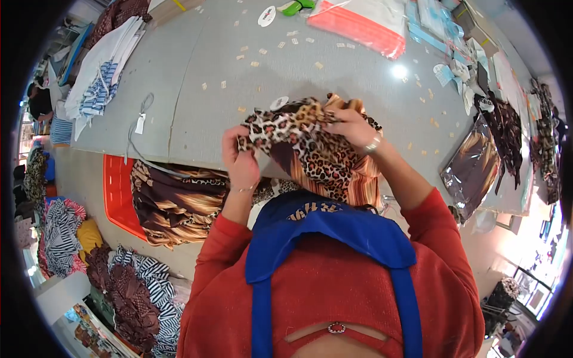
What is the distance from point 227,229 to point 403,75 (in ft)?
2.128

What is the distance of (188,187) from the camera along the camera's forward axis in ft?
1.826

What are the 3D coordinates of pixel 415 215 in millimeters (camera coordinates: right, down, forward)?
(244, 66, 303)

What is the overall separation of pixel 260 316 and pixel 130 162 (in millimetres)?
932

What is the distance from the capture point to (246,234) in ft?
1.105

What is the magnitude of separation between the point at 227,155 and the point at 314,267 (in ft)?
0.714

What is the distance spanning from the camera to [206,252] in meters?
0.323

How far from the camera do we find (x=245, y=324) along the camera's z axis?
5.83 inches

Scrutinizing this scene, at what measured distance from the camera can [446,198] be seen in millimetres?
482

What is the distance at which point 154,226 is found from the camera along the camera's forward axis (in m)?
0.616

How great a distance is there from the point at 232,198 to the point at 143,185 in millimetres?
510

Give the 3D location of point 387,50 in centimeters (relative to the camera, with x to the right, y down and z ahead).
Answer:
(30.4, -42.4, 42.0)

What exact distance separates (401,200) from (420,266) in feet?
0.608

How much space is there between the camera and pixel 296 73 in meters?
0.452

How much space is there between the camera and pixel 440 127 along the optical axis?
17.74 inches

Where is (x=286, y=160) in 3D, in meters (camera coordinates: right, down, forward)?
(-0.012, -0.042, 0.350)

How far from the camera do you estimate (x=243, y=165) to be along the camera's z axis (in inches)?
11.89
